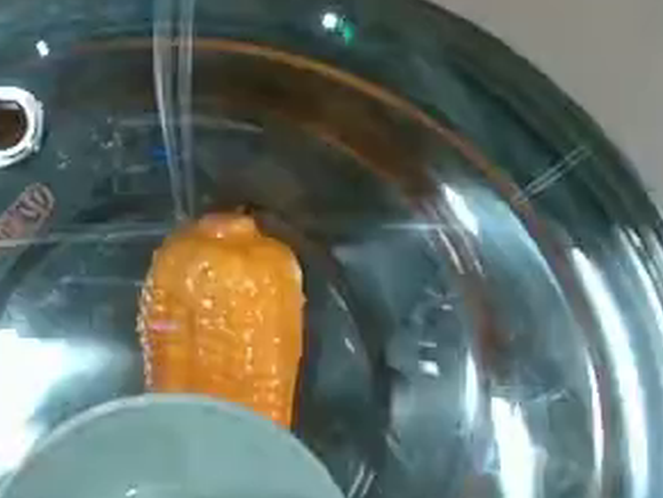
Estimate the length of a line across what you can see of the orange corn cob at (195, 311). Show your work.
True size ≈ 4.9 cm
Endpoints: (137, 305), (303, 323)
Apparent size = √((303 - 137)² + (323 - 305)²) = 167 px
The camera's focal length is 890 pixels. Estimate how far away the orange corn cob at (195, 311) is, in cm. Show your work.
Distance from the camera = focal length · true size / apparent size = 890 · 4.9 / 167 = 26.1 cm
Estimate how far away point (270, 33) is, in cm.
21.6
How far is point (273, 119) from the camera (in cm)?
23.9
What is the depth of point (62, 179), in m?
0.25
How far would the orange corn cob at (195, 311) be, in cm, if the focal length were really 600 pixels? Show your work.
Distance from the camera = focal length · true size / apparent size = 600 · 4.9 / 167 = 17.6 cm
